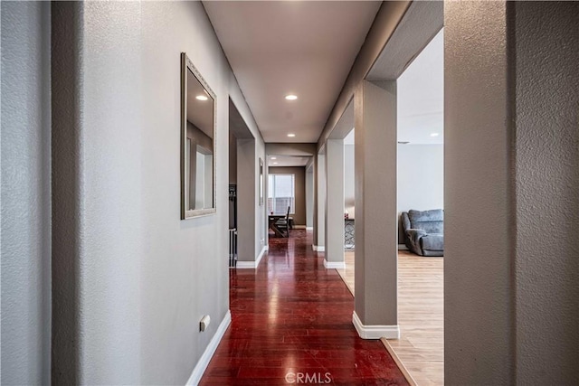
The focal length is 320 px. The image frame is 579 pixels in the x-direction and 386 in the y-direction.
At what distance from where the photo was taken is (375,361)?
7.73 ft

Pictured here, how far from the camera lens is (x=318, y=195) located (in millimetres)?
7426

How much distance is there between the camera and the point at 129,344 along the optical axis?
3.88ft

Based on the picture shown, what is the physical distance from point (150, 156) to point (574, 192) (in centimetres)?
150

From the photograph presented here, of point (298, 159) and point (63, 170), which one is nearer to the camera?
point (63, 170)

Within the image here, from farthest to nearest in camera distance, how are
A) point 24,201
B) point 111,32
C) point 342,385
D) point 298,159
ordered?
point 298,159
point 342,385
point 111,32
point 24,201

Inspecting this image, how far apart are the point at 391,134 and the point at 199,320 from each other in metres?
2.09

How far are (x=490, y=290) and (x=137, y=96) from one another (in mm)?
1417

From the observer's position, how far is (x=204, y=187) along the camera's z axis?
7.26 ft

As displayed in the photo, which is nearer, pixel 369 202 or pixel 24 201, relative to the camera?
pixel 24 201

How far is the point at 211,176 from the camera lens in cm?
236

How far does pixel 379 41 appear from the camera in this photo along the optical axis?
225cm

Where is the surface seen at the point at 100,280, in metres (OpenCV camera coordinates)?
(-0.58, 0.27, 0.99)

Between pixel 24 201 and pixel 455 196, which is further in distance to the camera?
pixel 455 196

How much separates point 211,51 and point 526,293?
7.99 feet

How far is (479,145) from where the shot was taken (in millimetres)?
1035

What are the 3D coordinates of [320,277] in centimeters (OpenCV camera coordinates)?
(48, 130, 491)

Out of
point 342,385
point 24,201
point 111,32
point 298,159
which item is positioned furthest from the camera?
point 298,159

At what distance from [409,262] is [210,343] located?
15.5ft

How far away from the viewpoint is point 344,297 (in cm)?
392

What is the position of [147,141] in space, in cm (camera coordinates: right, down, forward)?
(-61, -22, 137)

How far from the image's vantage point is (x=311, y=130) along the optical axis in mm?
6262

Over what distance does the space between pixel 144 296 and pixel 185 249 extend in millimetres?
560
